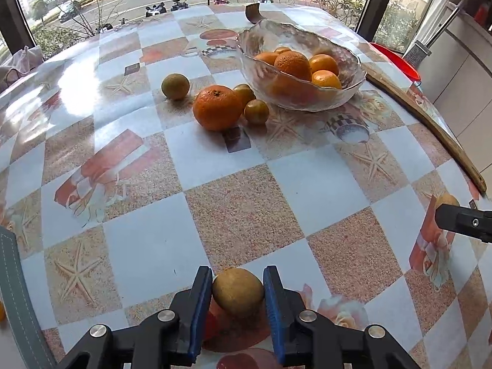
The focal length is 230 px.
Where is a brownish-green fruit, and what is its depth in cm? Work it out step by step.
Location: (238, 292)
Opposite edges: (227, 312), (248, 270)
Span in pixels = √((248 - 227)² + (312 - 270)²) = 47 px
Real span ≈ 2.4 cm
Distance = focal length × real span / span in pixels = 230 × 2.4 / 47 = 11.7 cm
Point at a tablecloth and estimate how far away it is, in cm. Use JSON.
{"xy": [147, 242], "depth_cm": 14.4}
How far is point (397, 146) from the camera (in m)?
0.19
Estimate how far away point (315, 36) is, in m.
0.19
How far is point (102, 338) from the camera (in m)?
0.06
